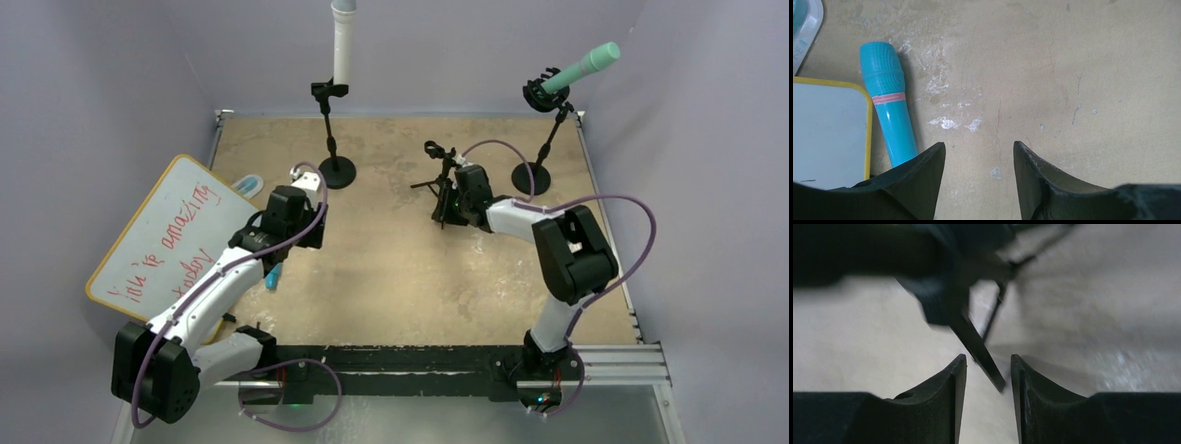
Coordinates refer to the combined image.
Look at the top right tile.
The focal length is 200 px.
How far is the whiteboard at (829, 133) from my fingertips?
roughly 173 mm
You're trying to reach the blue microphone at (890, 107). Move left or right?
My answer: left.
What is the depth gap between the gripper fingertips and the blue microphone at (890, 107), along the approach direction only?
Estimated 74 mm.
